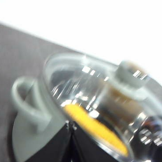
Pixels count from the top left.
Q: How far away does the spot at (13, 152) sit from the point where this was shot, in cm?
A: It's 30.4 cm away.
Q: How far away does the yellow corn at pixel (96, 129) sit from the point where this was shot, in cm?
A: It's 30.8 cm away.
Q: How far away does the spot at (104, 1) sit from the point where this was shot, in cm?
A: It's 80.5 cm away.
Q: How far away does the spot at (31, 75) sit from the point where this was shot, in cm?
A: It's 52.8 cm away.
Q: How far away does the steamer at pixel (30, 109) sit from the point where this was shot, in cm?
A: It's 22.0 cm away.
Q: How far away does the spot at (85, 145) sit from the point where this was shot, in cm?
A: It's 9.5 cm away.
